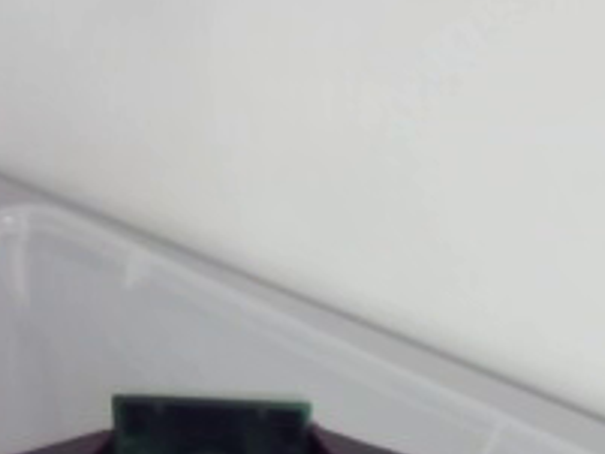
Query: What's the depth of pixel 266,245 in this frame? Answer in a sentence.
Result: The camera depth at pixel 266,245 is 53.9 centimetres.
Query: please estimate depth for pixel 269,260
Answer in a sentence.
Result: Pixel 269,260 is at a depth of 54.3 centimetres.
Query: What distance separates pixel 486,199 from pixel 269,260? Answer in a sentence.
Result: A straight line from pixel 486,199 to pixel 269,260 would be 18.5 centimetres long.
